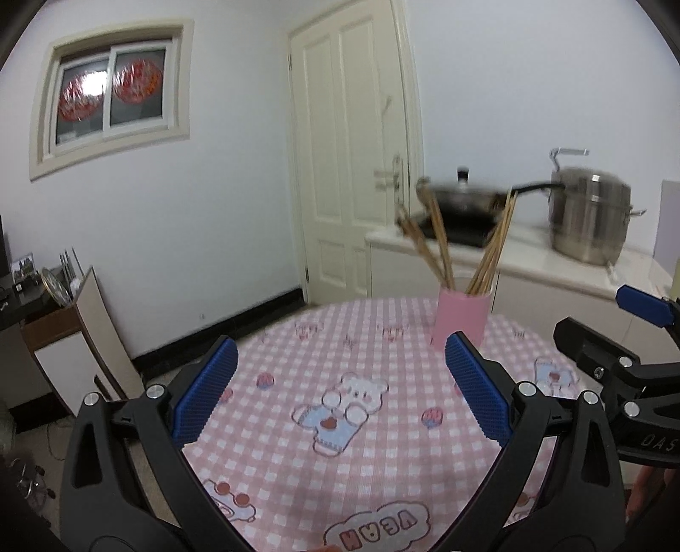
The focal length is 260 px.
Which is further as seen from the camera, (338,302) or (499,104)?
(338,302)

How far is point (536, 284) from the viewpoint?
454 mm

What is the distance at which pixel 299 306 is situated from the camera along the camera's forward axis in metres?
1.90

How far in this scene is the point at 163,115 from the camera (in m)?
1.08

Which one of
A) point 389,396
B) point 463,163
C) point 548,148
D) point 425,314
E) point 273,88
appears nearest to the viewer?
point 389,396

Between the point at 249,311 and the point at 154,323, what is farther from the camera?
the point at 249,311

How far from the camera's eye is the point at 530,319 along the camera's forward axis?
1.564ft

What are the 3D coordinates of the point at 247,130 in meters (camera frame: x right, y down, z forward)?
(-0.579, -0.804, 1.411)

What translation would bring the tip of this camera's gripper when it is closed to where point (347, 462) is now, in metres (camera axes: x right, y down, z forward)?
(0.006, 0.171, 0.081)

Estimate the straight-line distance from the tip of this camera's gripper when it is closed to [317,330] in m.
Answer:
0.33

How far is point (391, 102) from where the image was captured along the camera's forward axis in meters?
1.03

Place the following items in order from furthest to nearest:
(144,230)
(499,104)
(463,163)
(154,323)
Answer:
1. (154,323)
2. (144,230)
3. (463,163)
4. (499,104)

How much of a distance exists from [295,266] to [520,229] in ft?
4.91

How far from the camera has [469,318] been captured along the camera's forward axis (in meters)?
0.32

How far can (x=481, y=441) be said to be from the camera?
0.21 metres

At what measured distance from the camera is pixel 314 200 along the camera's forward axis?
1.59m

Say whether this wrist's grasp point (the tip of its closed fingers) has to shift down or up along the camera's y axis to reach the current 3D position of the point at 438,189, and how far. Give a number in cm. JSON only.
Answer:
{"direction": "up", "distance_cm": 23.5}

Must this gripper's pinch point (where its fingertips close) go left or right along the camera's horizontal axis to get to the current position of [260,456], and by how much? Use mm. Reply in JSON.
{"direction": "left", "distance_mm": 87}

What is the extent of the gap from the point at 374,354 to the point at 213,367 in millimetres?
327

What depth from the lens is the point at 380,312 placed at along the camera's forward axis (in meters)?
0.49

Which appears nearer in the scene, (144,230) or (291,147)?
(144,230)

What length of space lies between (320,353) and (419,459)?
0.23 meters

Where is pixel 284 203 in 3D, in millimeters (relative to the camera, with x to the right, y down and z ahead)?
(-387, -393, 1722)

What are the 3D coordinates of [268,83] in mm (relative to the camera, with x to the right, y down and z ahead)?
(-480, -1174, 1402)

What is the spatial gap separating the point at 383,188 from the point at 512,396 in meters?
1.23

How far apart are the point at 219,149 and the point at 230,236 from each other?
53.1cm

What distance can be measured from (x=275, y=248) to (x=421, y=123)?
3.980 feet
